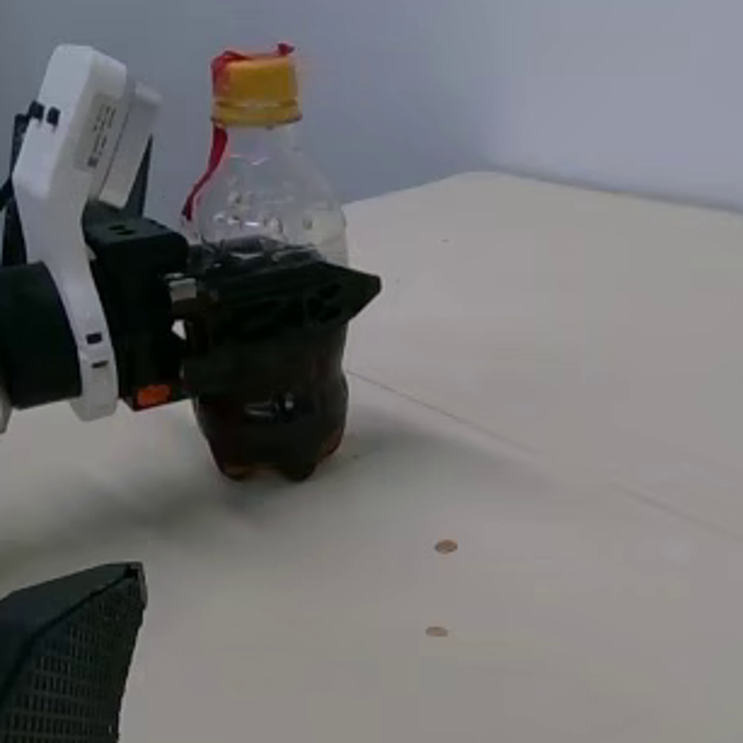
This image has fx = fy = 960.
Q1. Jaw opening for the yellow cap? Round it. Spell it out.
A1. three centimetres

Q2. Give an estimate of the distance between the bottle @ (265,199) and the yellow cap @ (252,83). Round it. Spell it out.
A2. four centimetres

